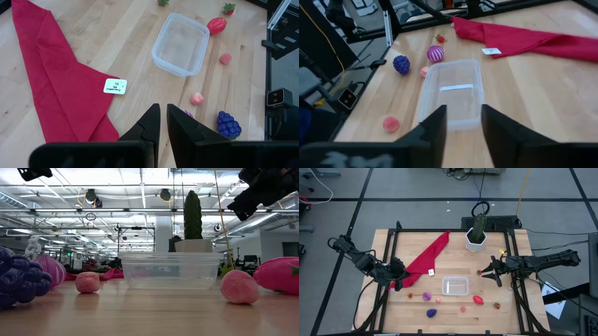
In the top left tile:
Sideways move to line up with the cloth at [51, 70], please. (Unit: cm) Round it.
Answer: left 22
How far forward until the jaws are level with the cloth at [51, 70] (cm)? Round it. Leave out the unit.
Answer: 22
